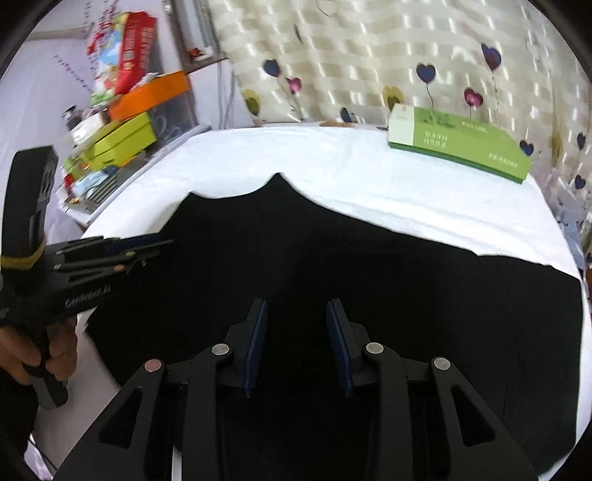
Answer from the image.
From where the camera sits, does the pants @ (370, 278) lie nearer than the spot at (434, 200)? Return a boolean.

true

